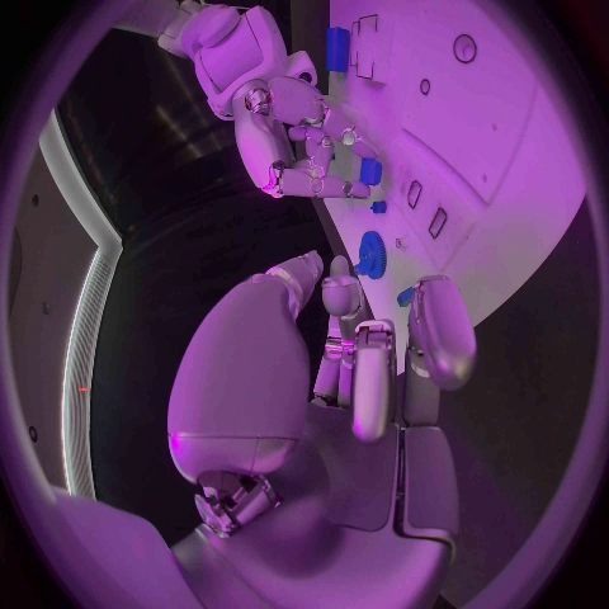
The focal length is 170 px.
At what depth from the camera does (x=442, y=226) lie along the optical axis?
118 millimetres

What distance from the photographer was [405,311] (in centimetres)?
20.2

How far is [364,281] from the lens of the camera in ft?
1.000

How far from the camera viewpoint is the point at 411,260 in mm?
177

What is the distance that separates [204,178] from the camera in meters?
1.113

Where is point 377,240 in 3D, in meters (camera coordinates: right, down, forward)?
(0.105, -0.077, 0.235)

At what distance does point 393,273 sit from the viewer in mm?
217

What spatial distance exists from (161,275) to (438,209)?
1.187 metres

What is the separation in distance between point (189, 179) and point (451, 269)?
167.2cm

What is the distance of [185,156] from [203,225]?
2.367 feet

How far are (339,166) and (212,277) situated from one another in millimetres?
707

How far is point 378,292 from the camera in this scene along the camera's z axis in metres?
0.267

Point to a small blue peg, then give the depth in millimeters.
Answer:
(405, 297), 171 millimeters

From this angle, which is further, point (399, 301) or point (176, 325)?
point (176, 325)

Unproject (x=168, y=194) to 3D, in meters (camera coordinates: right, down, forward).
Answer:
(-1.176, -0.743, 1.031)

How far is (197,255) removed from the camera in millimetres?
809

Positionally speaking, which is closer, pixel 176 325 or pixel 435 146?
pixel 435 146

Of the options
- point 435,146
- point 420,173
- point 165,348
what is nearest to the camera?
point 435,146
